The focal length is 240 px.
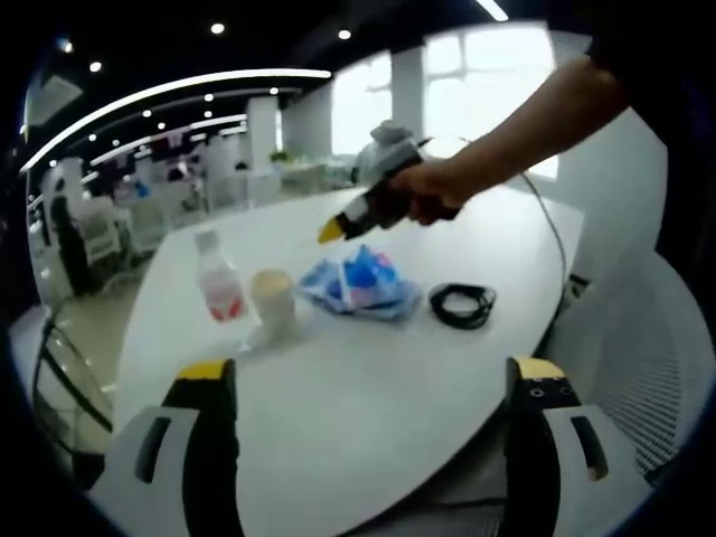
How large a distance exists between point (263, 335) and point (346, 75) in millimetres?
4812

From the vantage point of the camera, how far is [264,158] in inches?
192.14

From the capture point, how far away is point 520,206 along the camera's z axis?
1.094 meters

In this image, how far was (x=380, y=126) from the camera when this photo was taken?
0.275 metres

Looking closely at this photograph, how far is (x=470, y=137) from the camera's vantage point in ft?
7.500

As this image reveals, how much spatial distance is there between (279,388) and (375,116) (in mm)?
4023

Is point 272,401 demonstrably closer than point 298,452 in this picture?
No

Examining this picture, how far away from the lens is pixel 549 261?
0.515 metres

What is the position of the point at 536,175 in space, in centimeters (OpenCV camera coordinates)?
(168.5, -87.7, 180.7)

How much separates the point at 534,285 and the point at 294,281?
506 millimetres

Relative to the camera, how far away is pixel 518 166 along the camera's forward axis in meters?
0.204

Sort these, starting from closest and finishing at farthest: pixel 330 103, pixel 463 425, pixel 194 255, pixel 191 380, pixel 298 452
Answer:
pixel 191 380 → pixel 298 452 → pixel 463 425 → pixel 194 255 → pixel 330 103

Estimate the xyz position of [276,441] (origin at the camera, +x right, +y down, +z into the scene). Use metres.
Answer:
(-0.092, 0.181, 0.178)

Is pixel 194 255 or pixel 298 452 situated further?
pixel 194 255

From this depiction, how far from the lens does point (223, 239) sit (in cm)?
67.8

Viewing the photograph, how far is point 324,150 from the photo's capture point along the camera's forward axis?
178.38 inches

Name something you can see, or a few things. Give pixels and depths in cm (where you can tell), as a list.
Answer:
- cup (273, 303): 29.1 cm
- blue packet (364, 282): 38.2 cm
- bottle (220, 285): 23.8 cm
- coiled black cable (462, 303)

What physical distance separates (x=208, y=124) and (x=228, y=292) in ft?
20.612
